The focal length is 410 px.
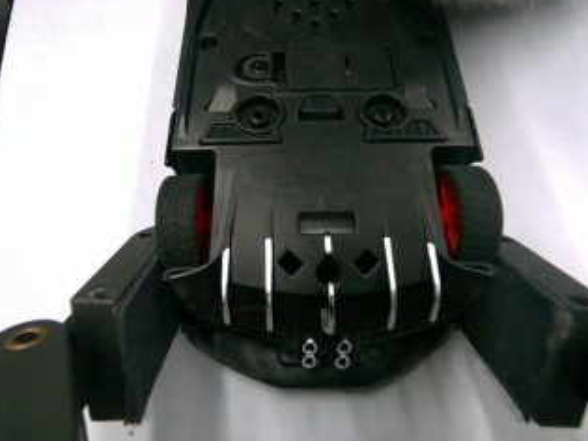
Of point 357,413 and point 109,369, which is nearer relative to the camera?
point 109,369

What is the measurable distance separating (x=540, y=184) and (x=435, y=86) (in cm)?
5.8

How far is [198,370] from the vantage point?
9.2 centimetres

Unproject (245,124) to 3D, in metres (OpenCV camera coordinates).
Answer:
(-0.010, -0.020, 0.083)

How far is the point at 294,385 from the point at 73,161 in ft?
0.304

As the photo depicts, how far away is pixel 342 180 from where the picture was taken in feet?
0.252

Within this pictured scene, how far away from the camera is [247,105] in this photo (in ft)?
0.275

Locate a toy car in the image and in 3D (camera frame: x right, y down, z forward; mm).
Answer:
(322, 172), at (5, -9, 78)

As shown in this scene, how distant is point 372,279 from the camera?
70 mm

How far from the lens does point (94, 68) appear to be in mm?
137

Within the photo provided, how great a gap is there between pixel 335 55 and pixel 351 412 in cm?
8.1

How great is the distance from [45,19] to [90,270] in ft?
0.341

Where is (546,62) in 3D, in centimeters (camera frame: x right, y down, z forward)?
(8.7, -5.5, 14.3)

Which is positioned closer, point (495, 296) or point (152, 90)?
point (495, 296)

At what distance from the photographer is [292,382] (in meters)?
0.083

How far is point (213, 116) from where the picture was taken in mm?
83

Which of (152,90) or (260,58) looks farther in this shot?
(152,90)

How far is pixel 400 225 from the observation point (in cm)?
7.4
